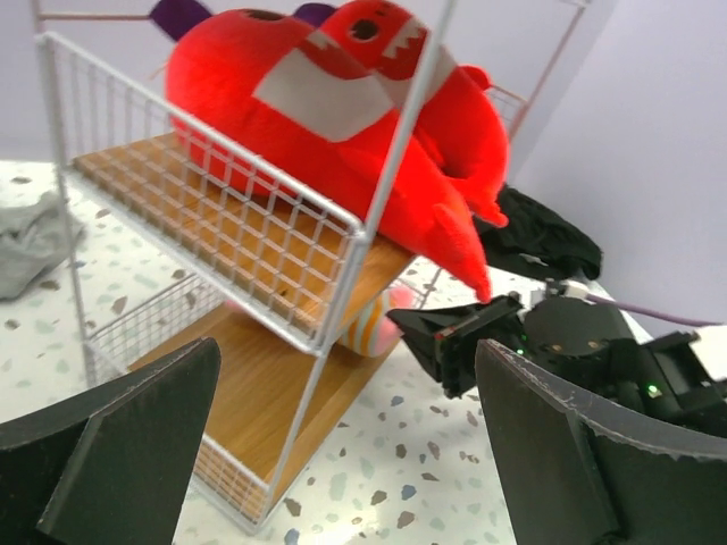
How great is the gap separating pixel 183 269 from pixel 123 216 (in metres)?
0.33

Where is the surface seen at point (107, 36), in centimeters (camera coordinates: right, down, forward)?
(-34.7, -31.5, 57.6)

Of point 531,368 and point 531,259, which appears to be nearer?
point 531,368

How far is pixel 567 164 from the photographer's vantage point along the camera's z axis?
99.0 centimetres

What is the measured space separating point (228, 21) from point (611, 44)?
93.5 centimetres

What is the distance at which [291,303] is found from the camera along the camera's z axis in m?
0.22

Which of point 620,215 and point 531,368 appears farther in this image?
point 620,215

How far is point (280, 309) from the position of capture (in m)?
0.22

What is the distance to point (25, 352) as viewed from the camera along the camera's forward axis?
0.41 m

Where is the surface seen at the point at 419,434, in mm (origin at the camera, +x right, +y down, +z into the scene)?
(54, 174, 485)

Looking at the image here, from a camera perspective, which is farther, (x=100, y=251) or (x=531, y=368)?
(x=100, y=251)

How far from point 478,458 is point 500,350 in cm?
41.0

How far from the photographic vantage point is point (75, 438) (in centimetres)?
7.5

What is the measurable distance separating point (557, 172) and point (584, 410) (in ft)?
3.41

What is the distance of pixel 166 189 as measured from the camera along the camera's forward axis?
0.781ft

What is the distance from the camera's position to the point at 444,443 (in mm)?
486

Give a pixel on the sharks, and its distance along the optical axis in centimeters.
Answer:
(318, 102), 22.7 centimeters

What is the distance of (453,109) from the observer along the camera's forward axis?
1.137 ft
